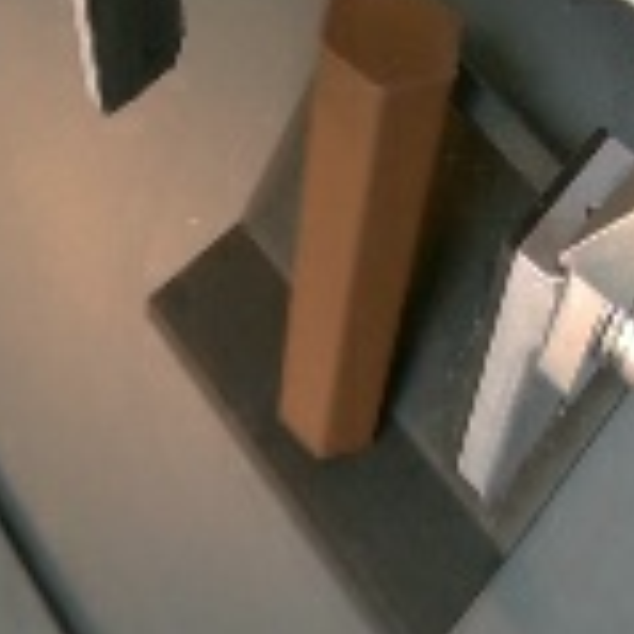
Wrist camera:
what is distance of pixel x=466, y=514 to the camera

24.8 cm.

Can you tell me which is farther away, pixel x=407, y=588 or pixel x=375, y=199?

The more distant is pixel x=407, y=588.

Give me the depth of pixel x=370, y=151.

Close to 18.0 cm.

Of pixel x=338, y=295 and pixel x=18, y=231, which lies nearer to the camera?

I'd say pixel x=338, y=295.

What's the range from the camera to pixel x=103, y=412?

Its depth is about 32.3 cm.

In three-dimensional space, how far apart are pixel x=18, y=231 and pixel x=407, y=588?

That's roughly 20.3 cm.

